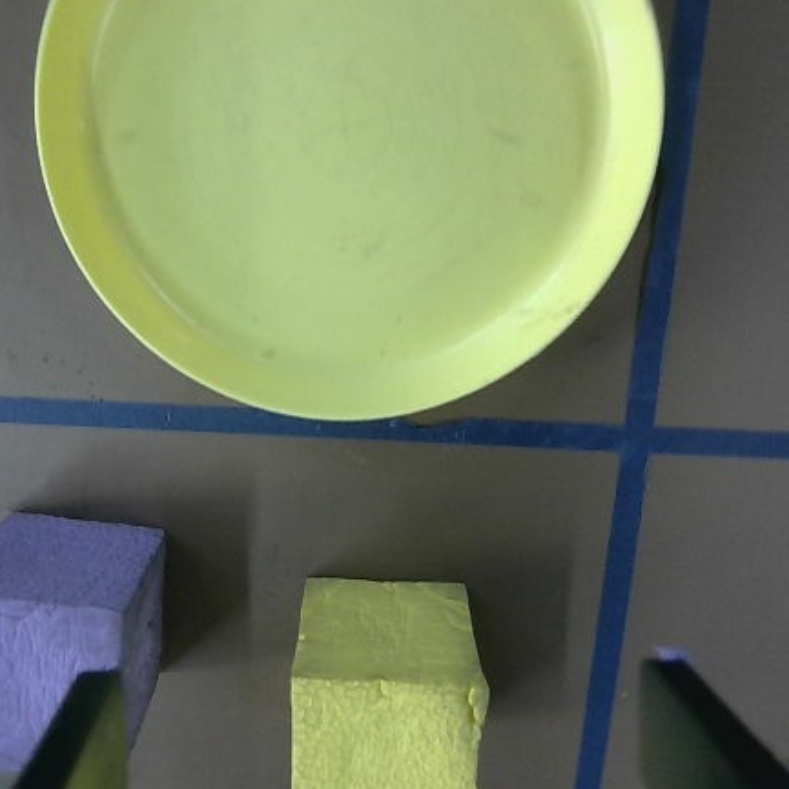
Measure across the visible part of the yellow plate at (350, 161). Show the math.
Actual size ≈ 18.2 cm
Edge pixels: (44, 175), (651, 175)
Size in the image = 651 − 44 = 607 px
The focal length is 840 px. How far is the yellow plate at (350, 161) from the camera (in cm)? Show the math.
Distance from the camera = focal length × actual size ÷ size in the image = 840 × 18.2 ÷ 607 = 25.2 cm
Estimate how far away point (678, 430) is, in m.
0.286
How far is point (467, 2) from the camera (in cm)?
25.3
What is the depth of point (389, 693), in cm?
24.7
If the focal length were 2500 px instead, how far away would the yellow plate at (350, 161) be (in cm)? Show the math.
Distance from the camera = focal length × actual size ÷ size in the image = 2500 × 18.2 ÷ 607 = 75.0 cm
